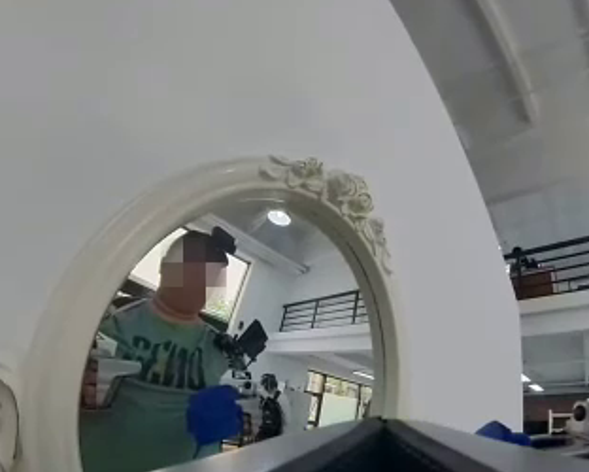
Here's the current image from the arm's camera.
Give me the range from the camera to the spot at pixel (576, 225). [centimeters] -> 360.4 centimeters.
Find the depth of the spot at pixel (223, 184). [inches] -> 14.3 inches.
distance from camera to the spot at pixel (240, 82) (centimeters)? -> 48.1 centimeters.
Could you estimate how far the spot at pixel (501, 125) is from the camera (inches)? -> 153.4 inches.
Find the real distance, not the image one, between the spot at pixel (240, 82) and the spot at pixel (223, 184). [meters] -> 0.228 meters.
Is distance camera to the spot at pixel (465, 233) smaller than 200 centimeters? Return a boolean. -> True
